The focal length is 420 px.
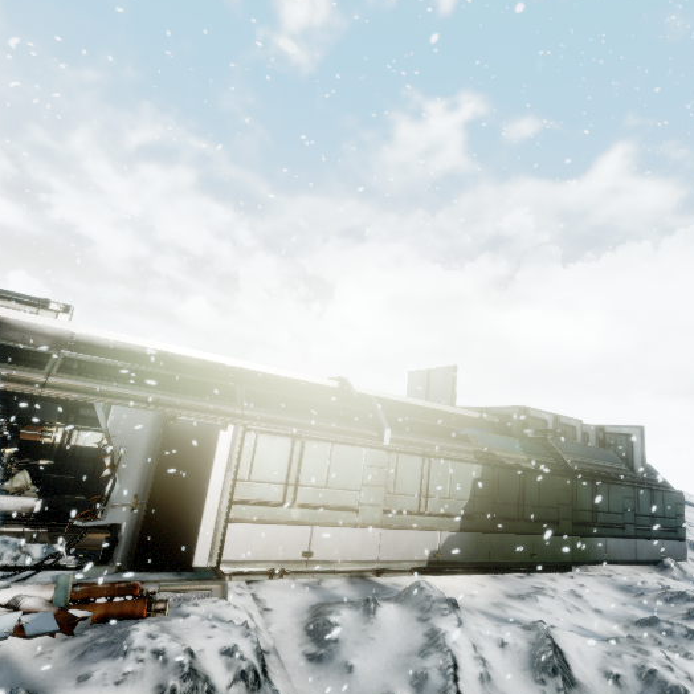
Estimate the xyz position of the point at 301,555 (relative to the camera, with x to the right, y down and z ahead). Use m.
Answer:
(-0.95, 4.40, 8.91)

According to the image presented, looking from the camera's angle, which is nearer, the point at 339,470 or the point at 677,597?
the point at 339,470

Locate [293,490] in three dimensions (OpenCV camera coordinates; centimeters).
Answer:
(-113, 308, 902)

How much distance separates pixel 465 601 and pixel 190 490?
614cm

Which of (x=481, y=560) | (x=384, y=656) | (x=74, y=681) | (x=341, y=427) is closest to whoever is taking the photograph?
(x=74, y=681)

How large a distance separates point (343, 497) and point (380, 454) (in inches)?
52.9

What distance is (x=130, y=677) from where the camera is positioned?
454cm

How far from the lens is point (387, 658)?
629 cm

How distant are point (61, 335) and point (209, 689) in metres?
8.02

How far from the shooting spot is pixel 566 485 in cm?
1338

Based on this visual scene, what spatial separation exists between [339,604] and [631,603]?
859 centimetres

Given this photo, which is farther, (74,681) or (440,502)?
(440,502)

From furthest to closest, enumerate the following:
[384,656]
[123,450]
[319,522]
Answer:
[319,522] > [123,450] > [384,656]

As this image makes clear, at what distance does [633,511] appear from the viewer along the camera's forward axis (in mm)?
14979

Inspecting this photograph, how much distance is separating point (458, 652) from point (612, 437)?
14.5 metres

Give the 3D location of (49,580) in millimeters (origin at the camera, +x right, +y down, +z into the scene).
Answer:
(-4506, 3573, 6506)

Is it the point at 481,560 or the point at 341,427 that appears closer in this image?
the point at 341,427

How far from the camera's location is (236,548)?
327 inches

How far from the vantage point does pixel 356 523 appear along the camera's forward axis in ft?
31.6

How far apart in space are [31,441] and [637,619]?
696 inches

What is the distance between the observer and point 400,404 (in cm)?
1402

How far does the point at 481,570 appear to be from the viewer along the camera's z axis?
36.8ft

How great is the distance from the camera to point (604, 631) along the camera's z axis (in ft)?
29.3
